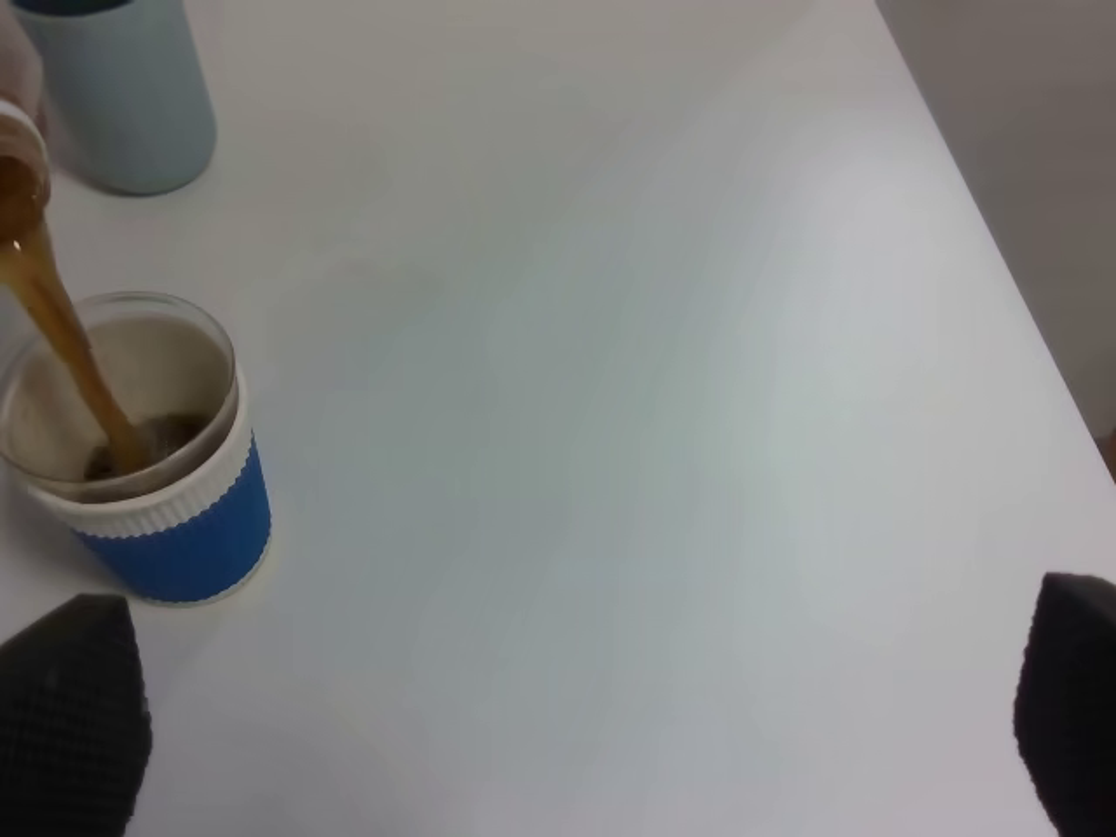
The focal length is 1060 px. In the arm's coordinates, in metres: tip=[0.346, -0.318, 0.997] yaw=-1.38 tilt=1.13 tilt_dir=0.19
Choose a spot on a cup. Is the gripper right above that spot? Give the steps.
Cup: at (126, 82)
Spot straight below the gripper: below the image
Error right in the image ≈ -0.174 m
Error up in the image ≈ 0.351 m
Image right, in the arm's axes = (cos(yaw), sin(yaw)) = (cos(-1.38), sin(-1.38)) = (0.190, -0.982)
Image up, in the arm's axes = (-sin(yaw), cos(yaw)) = (0.982, 0.190)
Move = error right × image right + error up × image up = -0.174 × (0.190, -0.982) + 0.351 × (0.982, 0.190) = (0.312, 0.238) m
Target = tip + move = (0.346, -0.318) + (0.312, 0.238) = (0.658, -0.080) m
Length of the move = √(0.312² + 0.238²) = 0.392 m
Lined up (within 0.02 m)? 0.392 ≥ 0.02, so no
